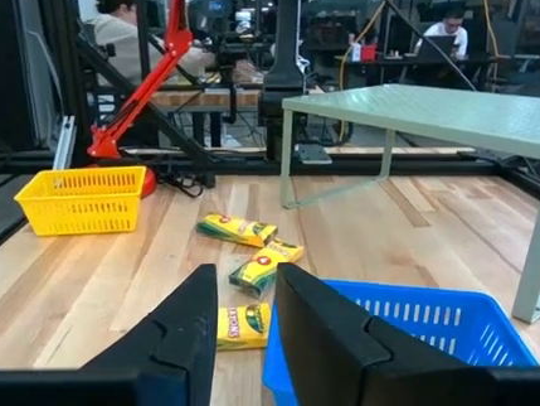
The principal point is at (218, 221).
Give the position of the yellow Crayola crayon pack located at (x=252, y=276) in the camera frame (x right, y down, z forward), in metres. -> 0.035, 0.060, 0.395
